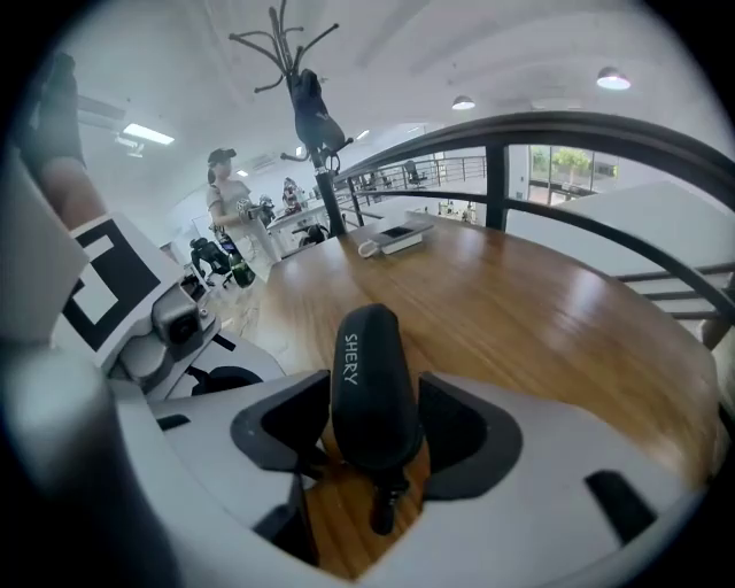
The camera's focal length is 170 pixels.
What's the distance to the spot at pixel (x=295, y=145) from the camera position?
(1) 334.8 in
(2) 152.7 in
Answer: (2) 152.7 in
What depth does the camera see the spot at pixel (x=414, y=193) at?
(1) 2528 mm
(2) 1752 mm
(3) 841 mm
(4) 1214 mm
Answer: (3) 841 mm
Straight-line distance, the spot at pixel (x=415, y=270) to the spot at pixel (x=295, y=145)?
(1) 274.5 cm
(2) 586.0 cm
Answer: (2) 586.0 cm
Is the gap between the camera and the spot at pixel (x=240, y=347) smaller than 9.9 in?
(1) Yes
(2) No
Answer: (1) Yes
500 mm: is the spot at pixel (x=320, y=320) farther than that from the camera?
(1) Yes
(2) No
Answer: (2) No
